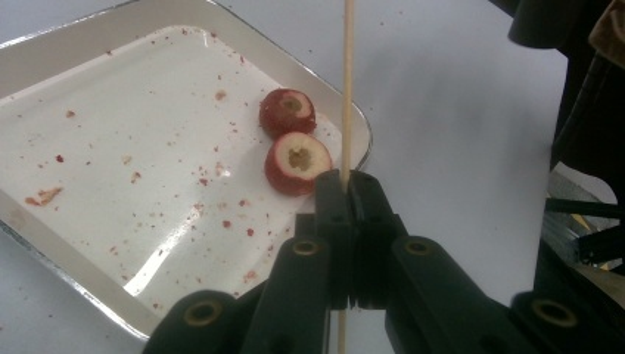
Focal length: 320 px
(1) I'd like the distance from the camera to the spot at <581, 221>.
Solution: approx. 138.8 cm
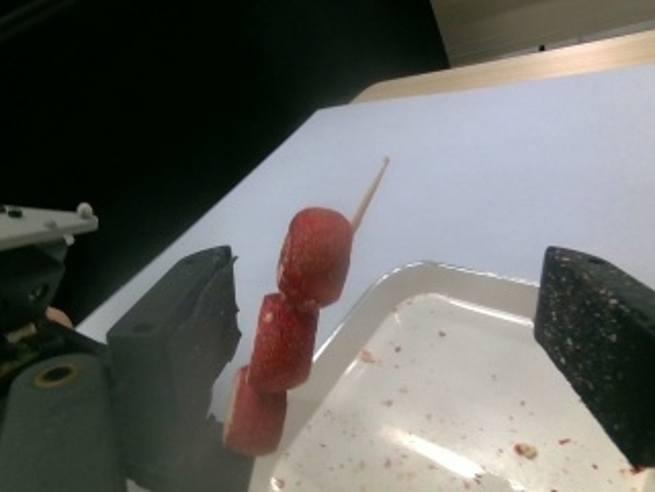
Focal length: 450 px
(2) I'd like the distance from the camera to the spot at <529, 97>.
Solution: approx. 34.9 cm
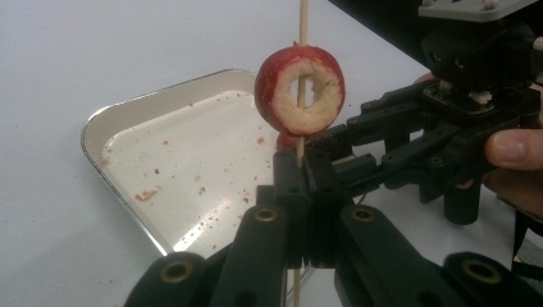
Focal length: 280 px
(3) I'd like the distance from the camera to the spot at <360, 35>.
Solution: approx. 44.2 cm
